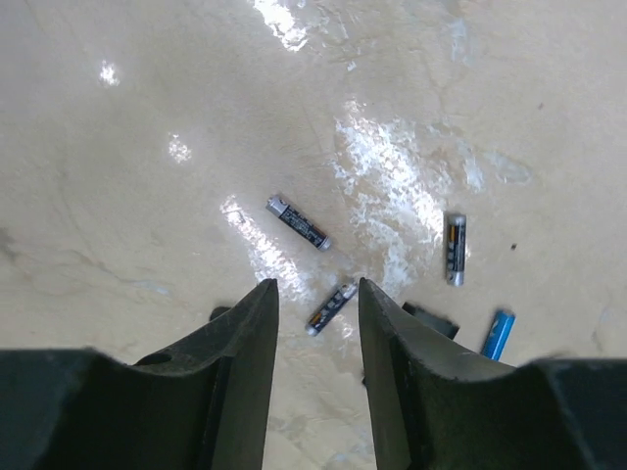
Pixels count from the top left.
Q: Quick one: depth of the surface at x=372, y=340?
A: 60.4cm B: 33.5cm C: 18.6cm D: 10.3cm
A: D
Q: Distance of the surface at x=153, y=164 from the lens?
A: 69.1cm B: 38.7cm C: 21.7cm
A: C
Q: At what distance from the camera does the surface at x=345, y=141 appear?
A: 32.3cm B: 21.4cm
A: B
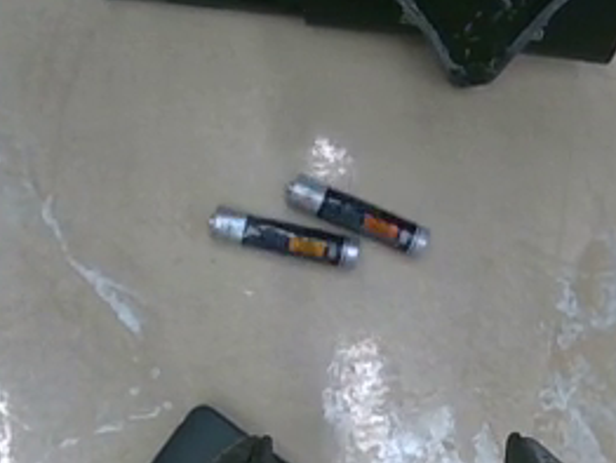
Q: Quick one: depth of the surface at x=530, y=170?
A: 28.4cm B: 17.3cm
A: A
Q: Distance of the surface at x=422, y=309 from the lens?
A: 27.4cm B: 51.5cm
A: A
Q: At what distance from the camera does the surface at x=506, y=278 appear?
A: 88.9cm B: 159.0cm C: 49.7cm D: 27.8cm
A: D
